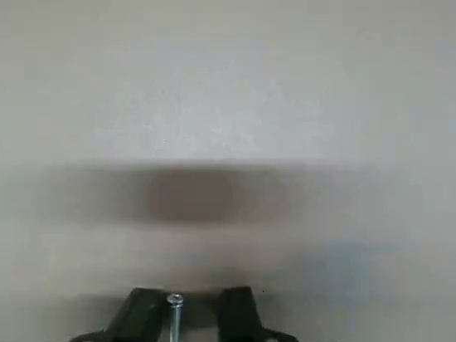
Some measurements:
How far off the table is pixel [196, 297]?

0.000 m

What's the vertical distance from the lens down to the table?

0.158 m

